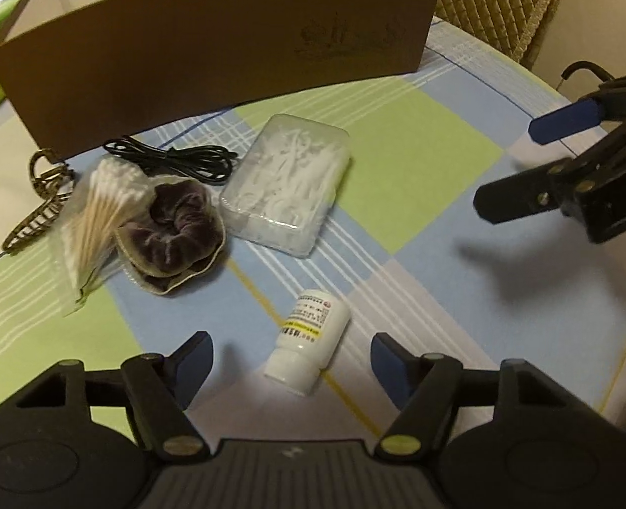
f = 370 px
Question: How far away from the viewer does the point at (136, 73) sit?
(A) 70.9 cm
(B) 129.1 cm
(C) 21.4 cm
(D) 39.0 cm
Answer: (C)

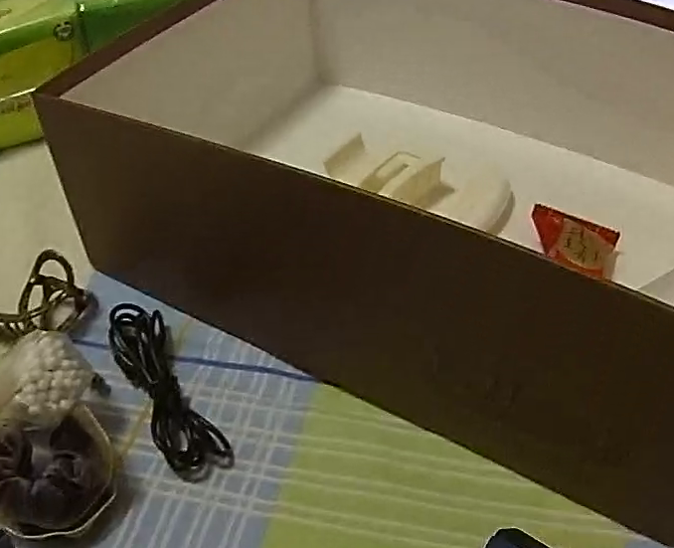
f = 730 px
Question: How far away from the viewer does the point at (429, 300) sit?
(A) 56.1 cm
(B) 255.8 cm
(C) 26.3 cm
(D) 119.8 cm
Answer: (C)

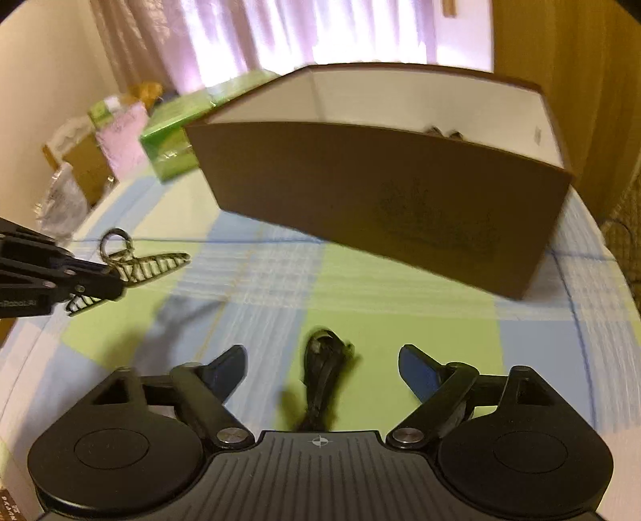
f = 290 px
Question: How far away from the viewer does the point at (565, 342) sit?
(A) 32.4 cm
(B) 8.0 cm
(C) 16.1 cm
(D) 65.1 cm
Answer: (C)

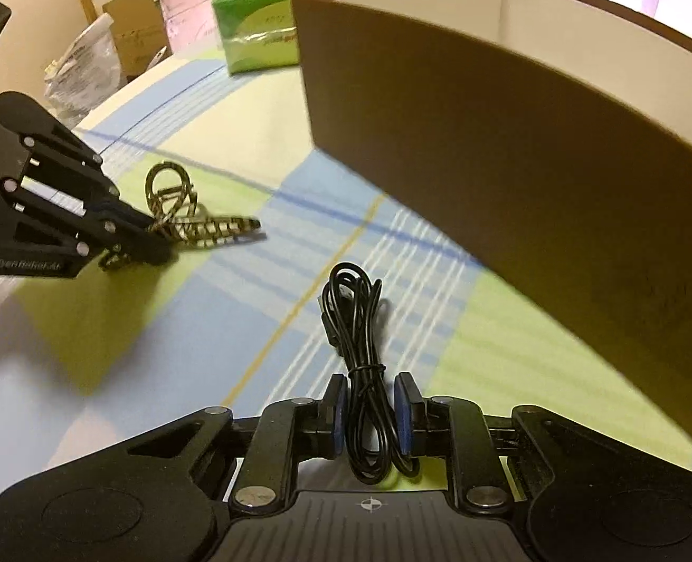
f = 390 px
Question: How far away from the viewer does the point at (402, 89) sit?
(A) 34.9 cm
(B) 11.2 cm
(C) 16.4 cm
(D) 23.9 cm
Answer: (C)

